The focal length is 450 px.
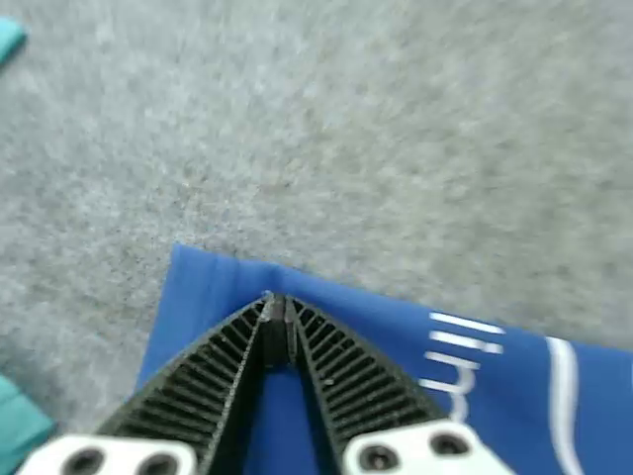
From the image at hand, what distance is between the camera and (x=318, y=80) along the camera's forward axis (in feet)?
0.52

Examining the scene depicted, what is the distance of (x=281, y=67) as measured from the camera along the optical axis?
15.8cm

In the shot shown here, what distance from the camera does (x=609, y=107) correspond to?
0.17 m

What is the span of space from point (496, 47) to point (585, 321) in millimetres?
103

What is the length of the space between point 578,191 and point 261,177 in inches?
4.35

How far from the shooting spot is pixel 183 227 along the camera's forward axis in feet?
0.45

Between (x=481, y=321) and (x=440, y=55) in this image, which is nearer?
(x=481, y=321)

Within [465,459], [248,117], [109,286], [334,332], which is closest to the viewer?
[465,459]

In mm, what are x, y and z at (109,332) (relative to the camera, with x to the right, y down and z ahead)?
(-56, 28, 128)

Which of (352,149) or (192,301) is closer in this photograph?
(192,301)

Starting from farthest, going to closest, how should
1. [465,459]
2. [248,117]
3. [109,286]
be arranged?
[248,117], [109,286], [465,459]

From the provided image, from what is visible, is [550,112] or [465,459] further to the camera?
[550,112]

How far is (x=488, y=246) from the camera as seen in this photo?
0.487 ft

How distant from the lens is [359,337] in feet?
0.35

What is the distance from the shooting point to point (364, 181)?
15.0 centimetres

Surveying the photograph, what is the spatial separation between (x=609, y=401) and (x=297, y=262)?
0.10m

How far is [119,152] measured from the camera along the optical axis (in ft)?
0.47

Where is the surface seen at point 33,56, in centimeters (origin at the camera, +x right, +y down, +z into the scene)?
(-9.0, -5.8, 14.8)

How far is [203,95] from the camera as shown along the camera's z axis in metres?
0.15

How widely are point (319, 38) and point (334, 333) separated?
11.0cm

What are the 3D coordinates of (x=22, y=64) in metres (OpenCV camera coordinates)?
(-0.093, -0.055, 0.147)

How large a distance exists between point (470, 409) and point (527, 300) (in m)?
0.04

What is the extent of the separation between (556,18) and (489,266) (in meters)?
0.11
